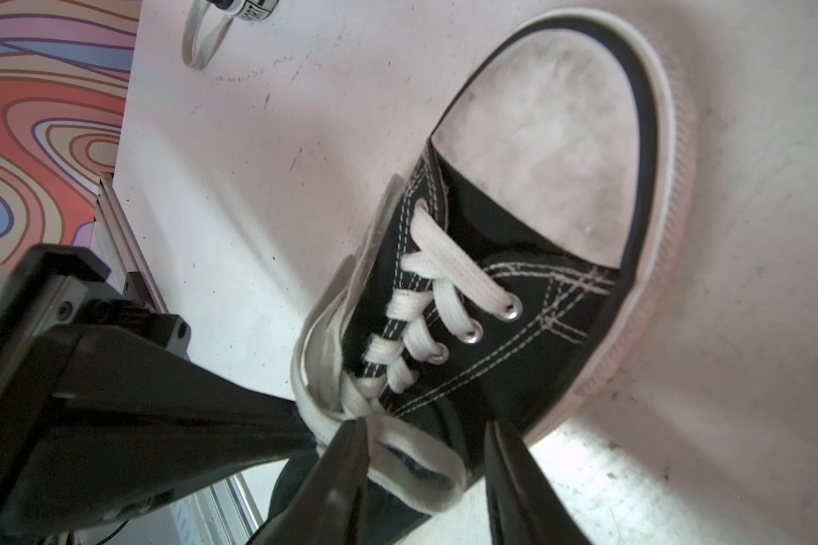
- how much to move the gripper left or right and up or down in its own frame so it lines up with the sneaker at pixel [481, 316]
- 1.5cm to the right and 2.6cm up
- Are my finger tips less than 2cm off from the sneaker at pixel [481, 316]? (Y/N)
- N
